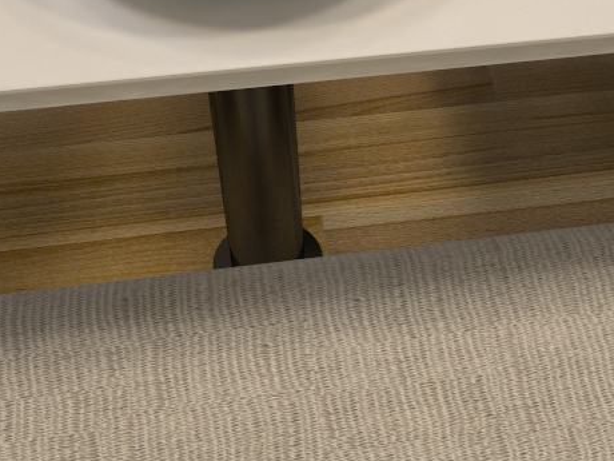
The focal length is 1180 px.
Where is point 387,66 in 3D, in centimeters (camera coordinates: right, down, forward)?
(5, -11, 78)

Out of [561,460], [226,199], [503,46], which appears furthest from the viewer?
[226,199]

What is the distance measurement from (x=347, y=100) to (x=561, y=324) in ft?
3.20

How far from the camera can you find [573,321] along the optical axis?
927 millimetres

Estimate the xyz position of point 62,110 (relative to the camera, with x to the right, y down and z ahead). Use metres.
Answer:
(-0.37, -0.18, 1.86)

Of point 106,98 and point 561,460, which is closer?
point 106,98

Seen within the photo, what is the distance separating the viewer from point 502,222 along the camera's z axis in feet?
5.48

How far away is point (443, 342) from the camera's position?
92cm

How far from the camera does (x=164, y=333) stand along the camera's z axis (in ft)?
3.05

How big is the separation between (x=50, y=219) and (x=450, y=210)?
57cm

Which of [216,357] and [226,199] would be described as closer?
[216,357]

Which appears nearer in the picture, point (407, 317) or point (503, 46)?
point (503, 46)

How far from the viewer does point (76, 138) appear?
182 cm

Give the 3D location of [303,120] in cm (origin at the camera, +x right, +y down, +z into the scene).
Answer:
(0, -17, 182)

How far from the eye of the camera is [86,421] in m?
0.90

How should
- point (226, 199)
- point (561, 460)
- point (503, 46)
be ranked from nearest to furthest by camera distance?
point (503, 46), point (561, 460), point (226, 199)

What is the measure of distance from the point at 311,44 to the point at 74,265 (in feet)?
3.13

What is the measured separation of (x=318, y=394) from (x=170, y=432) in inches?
4.4

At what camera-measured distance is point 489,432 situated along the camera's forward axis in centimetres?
89

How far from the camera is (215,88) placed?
795 millimetres

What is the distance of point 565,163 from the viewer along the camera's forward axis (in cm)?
174

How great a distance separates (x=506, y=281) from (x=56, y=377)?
1.17 ft

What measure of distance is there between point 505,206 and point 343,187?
0.24m
